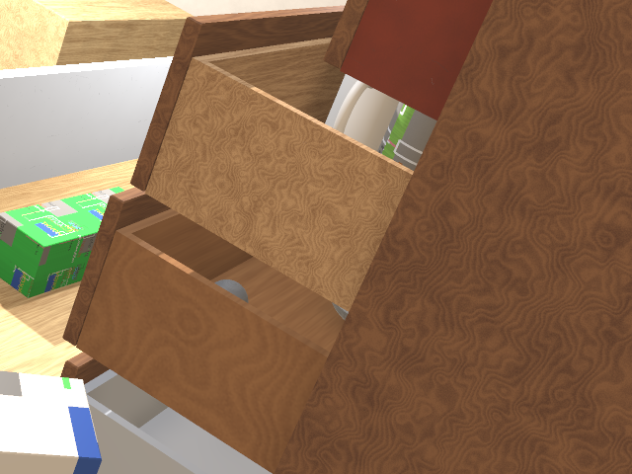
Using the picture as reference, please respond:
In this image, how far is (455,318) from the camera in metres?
0.60

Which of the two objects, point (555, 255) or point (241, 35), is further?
point (241, 35)

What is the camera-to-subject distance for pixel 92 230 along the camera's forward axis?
1.10m

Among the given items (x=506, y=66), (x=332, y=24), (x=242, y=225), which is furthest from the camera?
(x=332, y=24)

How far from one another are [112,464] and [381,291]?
0.28 m

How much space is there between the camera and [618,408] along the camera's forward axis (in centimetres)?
57.8

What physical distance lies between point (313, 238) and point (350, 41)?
127mm

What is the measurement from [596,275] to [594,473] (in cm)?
12.1

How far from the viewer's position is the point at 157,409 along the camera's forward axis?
0.94m

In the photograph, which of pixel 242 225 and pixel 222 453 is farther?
pixel 222 453

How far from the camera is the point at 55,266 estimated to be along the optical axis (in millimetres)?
1072

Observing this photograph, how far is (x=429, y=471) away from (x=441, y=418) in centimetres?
3.8

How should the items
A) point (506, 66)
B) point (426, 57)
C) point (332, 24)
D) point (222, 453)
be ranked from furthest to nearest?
point (222, 453) → point (332, 24) → point (426, 57) → point (506, 66)

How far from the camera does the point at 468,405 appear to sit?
0.61 m

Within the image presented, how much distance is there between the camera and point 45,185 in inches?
51.44

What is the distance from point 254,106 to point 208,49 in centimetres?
5.7

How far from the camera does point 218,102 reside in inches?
25.80

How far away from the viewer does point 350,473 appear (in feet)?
2.16

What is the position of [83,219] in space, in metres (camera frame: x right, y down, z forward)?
(-0.257, -0.019, 1.119)

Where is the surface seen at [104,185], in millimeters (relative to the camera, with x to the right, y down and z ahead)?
(-287, -70, 1373)

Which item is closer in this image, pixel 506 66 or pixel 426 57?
pixel 506 66

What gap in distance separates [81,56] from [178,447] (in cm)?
223.2

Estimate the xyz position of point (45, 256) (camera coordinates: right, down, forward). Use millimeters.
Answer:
(-279, 20, 1046)
